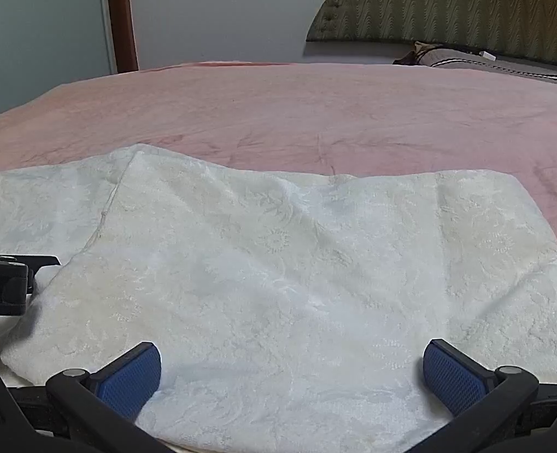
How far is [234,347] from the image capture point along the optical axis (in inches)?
6.20

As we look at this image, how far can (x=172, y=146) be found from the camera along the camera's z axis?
39.1 centimetres

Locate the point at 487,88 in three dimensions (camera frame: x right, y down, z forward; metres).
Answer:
(0.319, -0.218, 0.548)

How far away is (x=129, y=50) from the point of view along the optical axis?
5.194 ft

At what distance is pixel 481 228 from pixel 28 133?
0.558 meters

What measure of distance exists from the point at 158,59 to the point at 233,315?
1714mm

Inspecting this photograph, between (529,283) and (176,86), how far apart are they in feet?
1.933

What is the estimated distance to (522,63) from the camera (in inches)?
47.56

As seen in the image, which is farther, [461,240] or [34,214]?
[34,214]

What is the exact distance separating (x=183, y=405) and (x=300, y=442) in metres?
0.044

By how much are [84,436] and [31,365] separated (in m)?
0.088

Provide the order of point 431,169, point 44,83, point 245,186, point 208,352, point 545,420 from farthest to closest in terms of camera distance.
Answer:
1. point 44,83
2. point 431,169
3. point 245,186
4. point 208,352
5. point 545,420

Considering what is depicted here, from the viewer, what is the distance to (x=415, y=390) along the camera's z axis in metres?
0.134

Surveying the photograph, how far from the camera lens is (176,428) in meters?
0.126

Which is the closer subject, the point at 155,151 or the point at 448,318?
the point at 448,318

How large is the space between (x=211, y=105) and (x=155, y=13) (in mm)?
1326

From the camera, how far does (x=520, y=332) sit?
5.85 inches

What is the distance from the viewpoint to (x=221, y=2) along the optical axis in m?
1.442

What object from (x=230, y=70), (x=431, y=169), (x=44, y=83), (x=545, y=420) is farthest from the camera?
(x=44, y=83)

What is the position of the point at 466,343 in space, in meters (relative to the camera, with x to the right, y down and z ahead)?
(0.077, 0.047, 0.150)

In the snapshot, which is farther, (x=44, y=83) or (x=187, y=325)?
(x=44, y=83)

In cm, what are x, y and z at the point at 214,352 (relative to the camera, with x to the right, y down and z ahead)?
(-2.6, 4.9, 15.6)

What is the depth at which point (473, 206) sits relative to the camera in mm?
215
